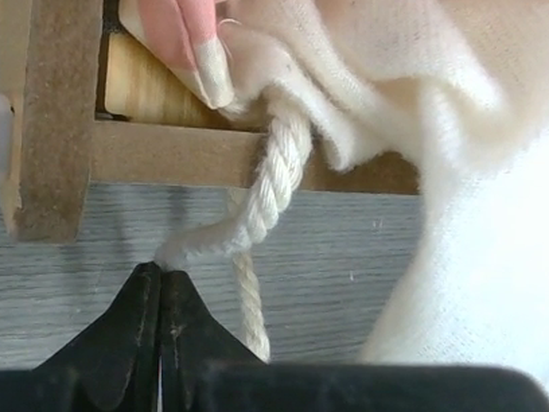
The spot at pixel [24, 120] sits 7.0 cm from the camera.
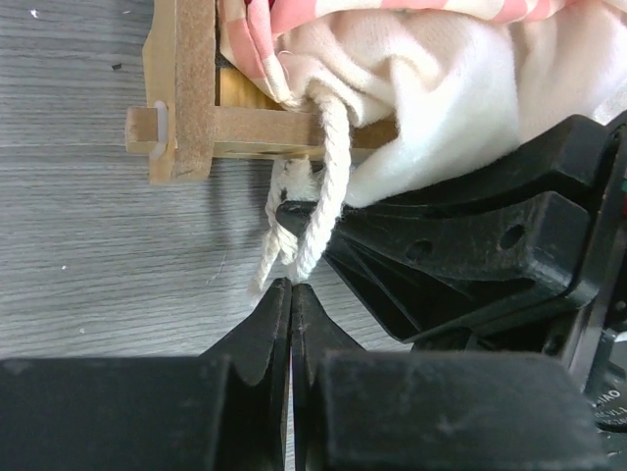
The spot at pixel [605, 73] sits 13.3 cm from the camera.
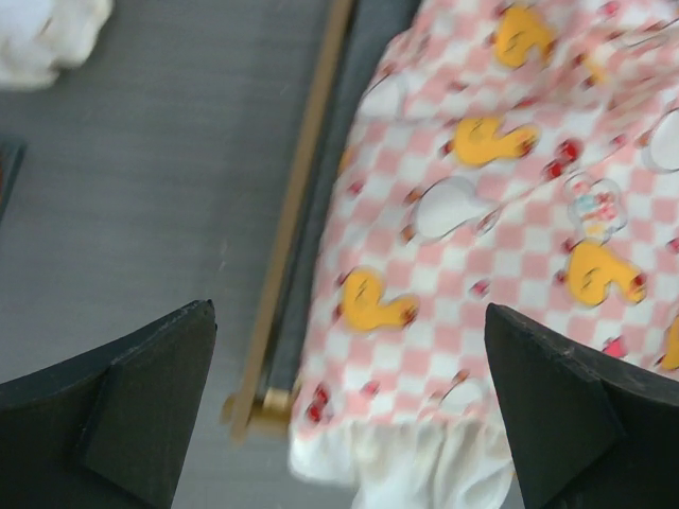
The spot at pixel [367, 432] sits 28.5 cm from the camera.
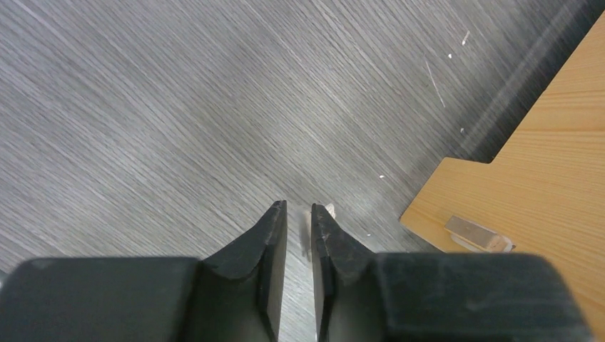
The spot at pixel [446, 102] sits 22.9 cm from the camera.
